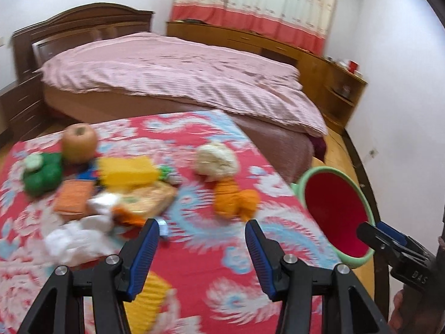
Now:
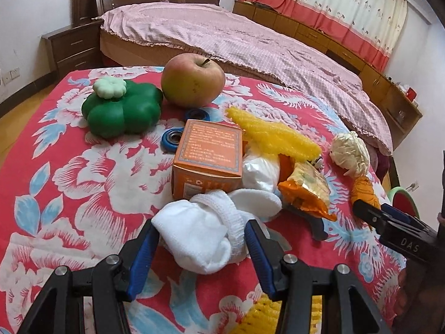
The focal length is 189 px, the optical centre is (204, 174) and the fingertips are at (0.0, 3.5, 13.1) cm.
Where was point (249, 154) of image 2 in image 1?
[100, 191]
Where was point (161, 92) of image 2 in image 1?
[62, 158]
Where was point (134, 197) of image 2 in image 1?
[52, 229]
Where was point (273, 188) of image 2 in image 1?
[108, 211]
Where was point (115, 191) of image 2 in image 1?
[44, 227]
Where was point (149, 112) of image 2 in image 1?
[54, 176]
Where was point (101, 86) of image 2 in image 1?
[26, 163]
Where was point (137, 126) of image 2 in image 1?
[49, 186]
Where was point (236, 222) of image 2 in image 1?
[79, 238]
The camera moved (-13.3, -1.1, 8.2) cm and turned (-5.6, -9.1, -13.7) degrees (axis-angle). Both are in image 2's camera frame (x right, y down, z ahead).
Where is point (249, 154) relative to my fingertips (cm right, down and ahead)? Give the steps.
Match in image 1: (100, 191)
Lens distortion: too large to triangulate
Depth by eye ≈ 14.8 cm
Right of the camera = (x - centre x) · depth / focal length = (249 - 204) · 14.8 / 189 = 3.5 cm
Down from the camera = (y - centre y) · depth / focal length = (154 - 174) · 14.8 / 189 = -1.6 cm
Offset = (right, down, depth) - fingertips = (3.5, -1.6, 14.8) - (0.0, 3.5, 13.1) = (3.5, -5.1, 1.7) cm
Is that point where the fingertips would close? no
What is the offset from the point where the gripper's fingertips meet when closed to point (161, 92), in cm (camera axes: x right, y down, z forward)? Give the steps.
Match in image 1: (62, 158)
Lens distortion: too large to triangulate
Depth by eye ≈ 20.2 cm
Right of the camera ≈ -5.0 cm
Down from the camera ≈ -9.6 cm
Offset = (right, down, depth) - fingertips = (-5.0, -9.6, 20.2) - (0.0, 3.5, 13.1) = (-5.0, -13.1, 7.1) cm
Is that point where the fingertips would close? no
